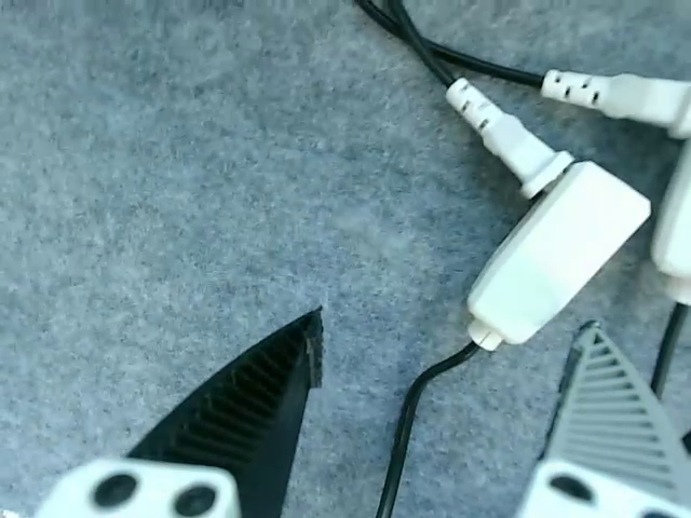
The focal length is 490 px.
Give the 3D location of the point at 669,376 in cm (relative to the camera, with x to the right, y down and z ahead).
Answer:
(10.6, 3.7, 15.9)

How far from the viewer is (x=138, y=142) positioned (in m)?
0.195

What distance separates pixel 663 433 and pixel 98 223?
20.2cm

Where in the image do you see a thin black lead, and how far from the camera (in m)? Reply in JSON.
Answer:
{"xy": [402, 433], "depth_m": 0.180}

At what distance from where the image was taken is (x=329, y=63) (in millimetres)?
174

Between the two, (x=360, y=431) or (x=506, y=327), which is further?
(x=360, y=431)

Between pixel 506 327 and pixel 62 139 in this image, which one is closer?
pixel 506 327

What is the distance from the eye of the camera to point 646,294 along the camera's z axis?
0.521 ft

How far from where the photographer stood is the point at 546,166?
0.447 feet

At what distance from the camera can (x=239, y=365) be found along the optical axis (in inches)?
4.26

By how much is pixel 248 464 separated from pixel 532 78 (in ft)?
0.464

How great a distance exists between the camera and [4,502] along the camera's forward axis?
23.2cm

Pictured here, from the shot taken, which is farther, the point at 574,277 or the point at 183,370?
the point at 183,370

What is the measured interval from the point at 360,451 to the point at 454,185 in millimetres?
106

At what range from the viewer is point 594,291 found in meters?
0.163

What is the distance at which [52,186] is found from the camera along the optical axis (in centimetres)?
20.6

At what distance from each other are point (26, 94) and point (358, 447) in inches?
7.78

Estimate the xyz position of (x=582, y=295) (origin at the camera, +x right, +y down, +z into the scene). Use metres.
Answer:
(0.080, 0.011, 0.164)

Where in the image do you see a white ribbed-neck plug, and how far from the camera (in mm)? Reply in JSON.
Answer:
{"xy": [506, 134], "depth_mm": 144}
